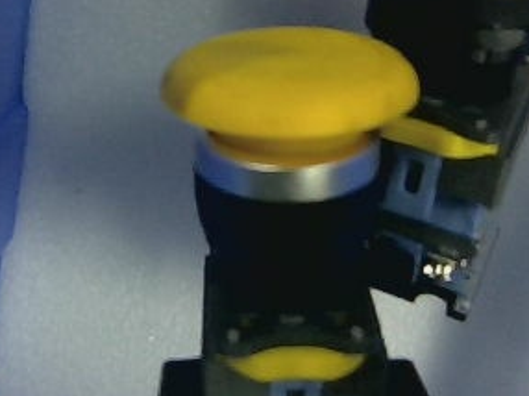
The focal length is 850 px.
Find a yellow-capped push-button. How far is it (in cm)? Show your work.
Location: (291, 93)
Edge pixels: (161, 88), (416, 96)
Span in the image = √((416 - 161)² + (96 - 88)²) = 255 px
Real span ≈ 4.0 cm
Distance from the camera = focal length × real span / span in the image = 850 × 4.0 / 255 = 13.3 cm
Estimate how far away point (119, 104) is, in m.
0.192
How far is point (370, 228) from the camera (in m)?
0.140
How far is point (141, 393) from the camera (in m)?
0.216
